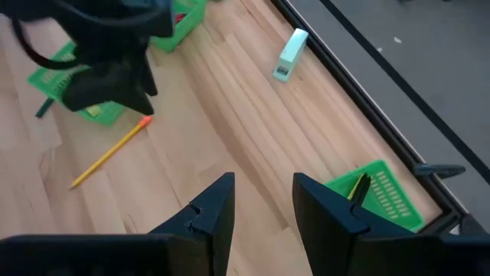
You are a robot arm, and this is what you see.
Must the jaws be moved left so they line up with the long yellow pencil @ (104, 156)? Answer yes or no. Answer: Yes
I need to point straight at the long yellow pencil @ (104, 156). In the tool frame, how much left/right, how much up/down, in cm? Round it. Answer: 25 cm to the left and 12 cm down
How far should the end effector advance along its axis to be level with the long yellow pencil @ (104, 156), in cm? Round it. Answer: 29 cm
